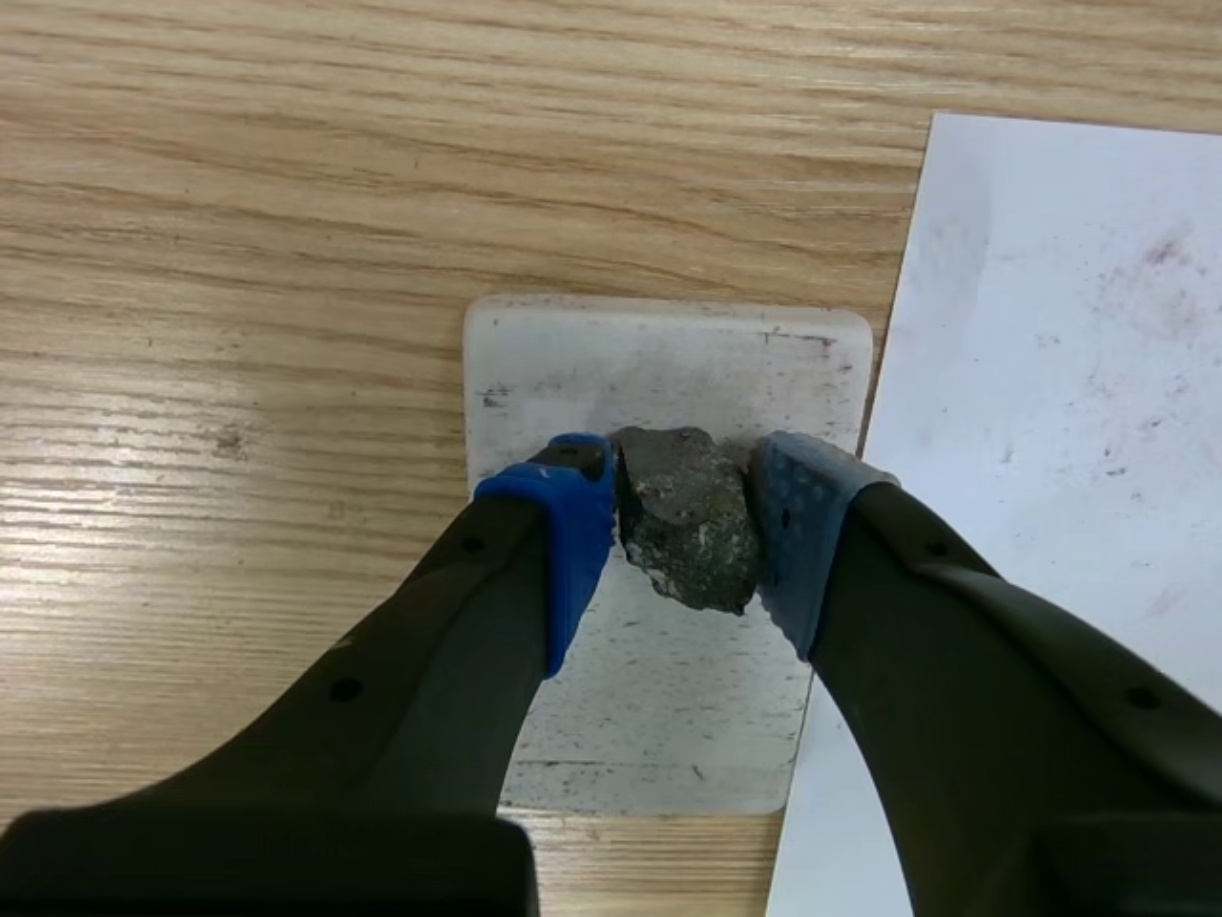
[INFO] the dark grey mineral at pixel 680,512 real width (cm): 2.3
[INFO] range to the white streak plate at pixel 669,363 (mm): 111
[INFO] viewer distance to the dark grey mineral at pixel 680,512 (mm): 121
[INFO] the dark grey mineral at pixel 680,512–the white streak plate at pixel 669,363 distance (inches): 1.0
